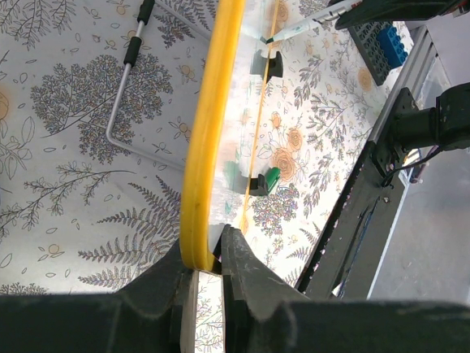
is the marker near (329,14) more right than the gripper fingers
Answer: Yes.
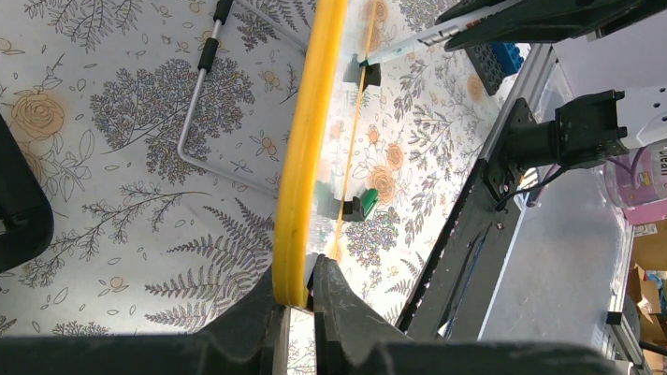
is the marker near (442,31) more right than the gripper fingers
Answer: Yes.
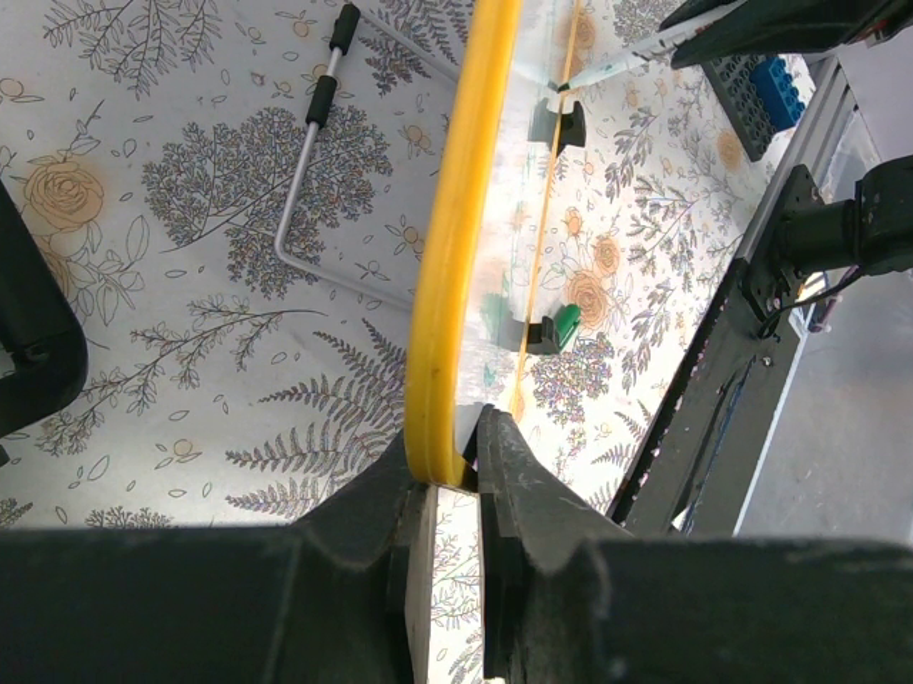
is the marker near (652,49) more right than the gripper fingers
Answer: Yes.
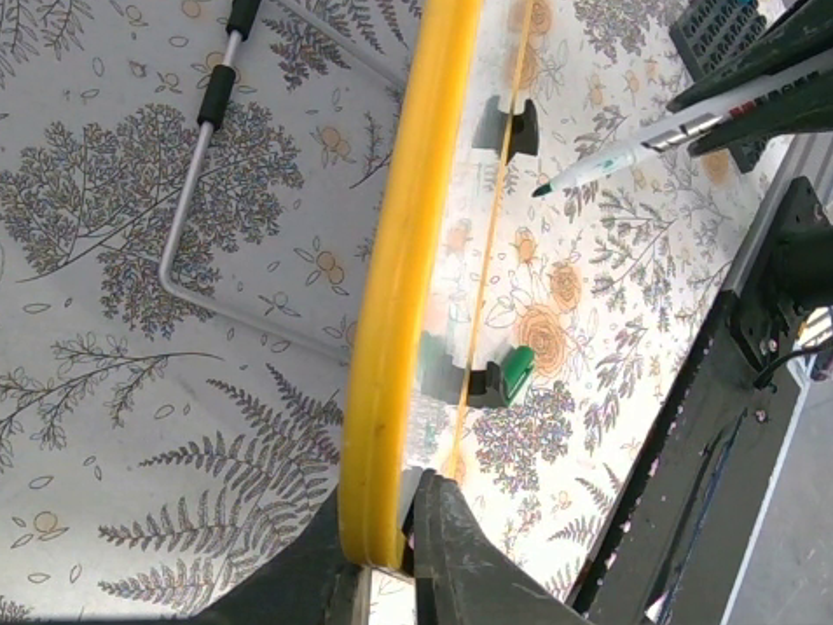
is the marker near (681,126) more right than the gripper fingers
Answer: Yes.
